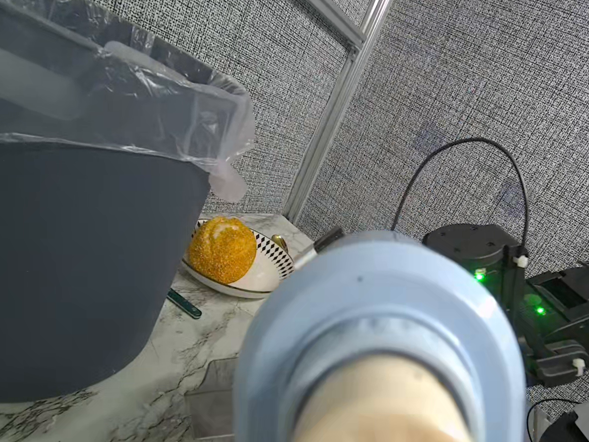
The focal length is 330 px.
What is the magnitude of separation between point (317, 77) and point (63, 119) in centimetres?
66.0

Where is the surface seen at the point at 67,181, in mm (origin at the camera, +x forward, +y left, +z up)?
(257, 142, 23)

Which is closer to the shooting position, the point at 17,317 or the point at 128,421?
the point at 17,317

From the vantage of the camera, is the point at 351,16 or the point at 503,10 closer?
the point at 503,10

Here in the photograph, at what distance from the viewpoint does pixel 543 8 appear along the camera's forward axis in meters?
0.582

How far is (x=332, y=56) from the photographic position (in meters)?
0.809

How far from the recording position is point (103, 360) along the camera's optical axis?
1.132 feet

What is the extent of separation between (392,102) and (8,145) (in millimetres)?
722

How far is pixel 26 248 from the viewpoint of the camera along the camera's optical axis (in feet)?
0.885

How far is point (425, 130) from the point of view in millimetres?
739

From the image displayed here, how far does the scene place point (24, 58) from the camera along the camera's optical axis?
215 mm

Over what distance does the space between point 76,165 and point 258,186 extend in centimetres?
60.8

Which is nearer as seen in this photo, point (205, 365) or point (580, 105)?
point (205, 365)

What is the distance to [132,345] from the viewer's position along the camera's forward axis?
1.200 ft

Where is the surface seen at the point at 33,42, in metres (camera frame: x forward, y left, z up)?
(0.213, 0.130, 0.085)

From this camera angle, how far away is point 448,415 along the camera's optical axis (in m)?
0.051

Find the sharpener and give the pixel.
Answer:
(377, 350)

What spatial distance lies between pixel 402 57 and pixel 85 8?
0.624m
